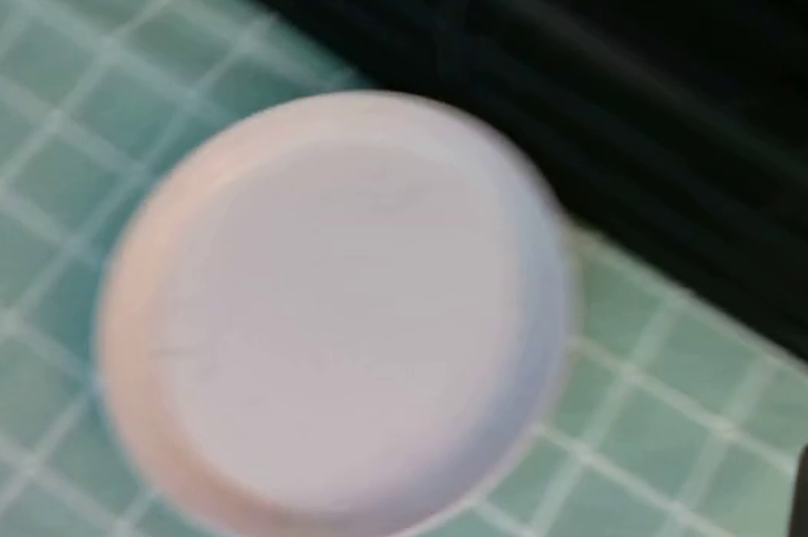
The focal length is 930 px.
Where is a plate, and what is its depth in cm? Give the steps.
Position in the image: (335, 296)
Edge pixels: (96, 350), (571, 294)
Size in the image = √((571 - 96)² + (350 - 294)²) = 478 px
Actual size ≈ 20.0 cm
Depth = focal length · actual size / size in the image = 930 · 20.0 / 478 = 38.9 cm
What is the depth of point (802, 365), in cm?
42.8
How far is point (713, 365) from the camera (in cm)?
42.6
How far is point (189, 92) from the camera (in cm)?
45.5
